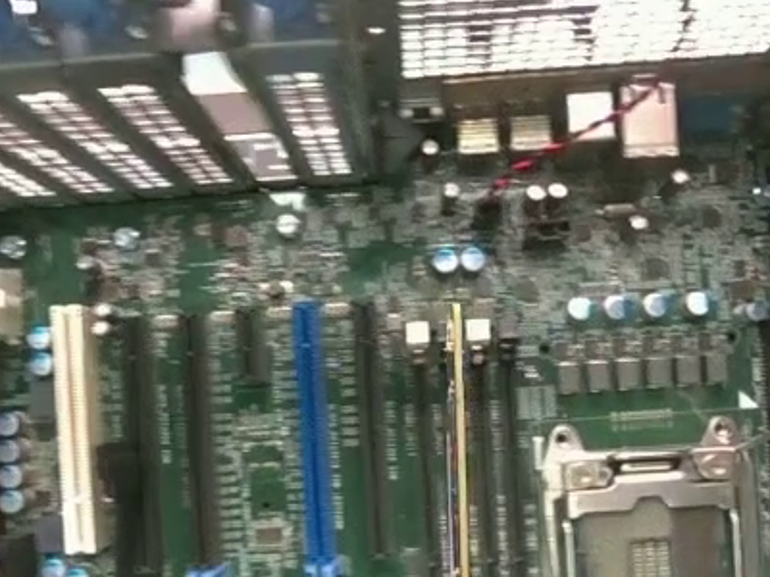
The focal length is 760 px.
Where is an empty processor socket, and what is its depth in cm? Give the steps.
Location: (649, 566)
Endpoints: (543, 560), (761, 560)
Size in pixels = 761 - 543 = 218 px
Real size: about 7.7 cm
Distance = focal length * real size / size in pixels = 760 * 7.7 / 218 = 26.8 cm
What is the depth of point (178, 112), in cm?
19.6
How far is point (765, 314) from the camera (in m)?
0.266
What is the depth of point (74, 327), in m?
0.259
